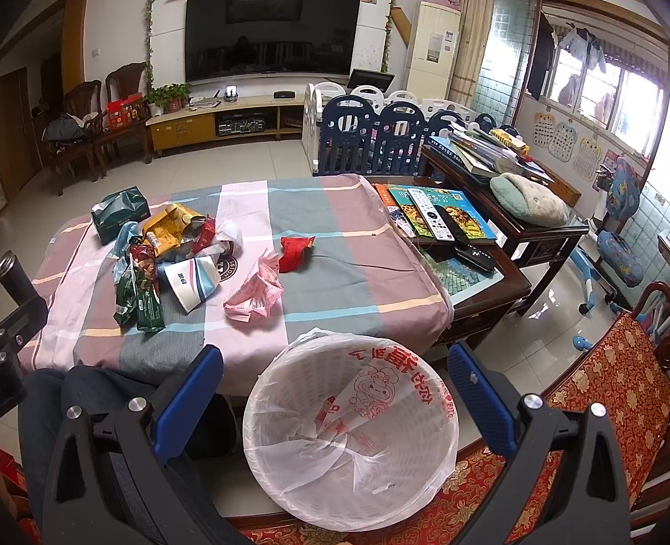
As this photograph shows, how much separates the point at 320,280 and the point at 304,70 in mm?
2607

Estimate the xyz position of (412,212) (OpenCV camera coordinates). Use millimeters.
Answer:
(187, -144, 623)

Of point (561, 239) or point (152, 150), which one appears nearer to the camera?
point (561, 239)

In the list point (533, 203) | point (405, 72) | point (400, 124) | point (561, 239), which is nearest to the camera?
point (533, 203)

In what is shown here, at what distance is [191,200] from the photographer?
0.64m

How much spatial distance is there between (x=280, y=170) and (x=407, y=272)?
1.63 m

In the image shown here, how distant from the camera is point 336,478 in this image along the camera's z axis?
390mm

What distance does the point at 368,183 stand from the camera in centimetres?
73.8

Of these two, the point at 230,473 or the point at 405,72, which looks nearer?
the point at 230,473

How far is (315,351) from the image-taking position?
1.220 feet

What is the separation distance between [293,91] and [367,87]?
2.373 feet

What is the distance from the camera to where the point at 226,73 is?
1918 mm

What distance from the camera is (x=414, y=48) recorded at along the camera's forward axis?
1.88 m

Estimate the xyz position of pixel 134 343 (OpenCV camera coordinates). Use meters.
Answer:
(-0.323, 0.115, 0.338)

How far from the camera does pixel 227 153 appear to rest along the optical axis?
6.679 feet

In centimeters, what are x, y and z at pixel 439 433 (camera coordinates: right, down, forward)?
(14.7, 22.8, 31.3)

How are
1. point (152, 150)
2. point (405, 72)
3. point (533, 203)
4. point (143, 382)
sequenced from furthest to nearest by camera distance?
point (405, 72)
point (152, 150)
point (533, 203)
point (143, 382)

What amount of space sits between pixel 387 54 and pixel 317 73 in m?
0.83

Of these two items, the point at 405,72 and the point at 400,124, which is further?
the point at 405,72

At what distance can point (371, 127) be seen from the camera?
1581mm

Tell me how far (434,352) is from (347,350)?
0.60m

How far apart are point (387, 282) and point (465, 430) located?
622 mm

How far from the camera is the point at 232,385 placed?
1.236ft
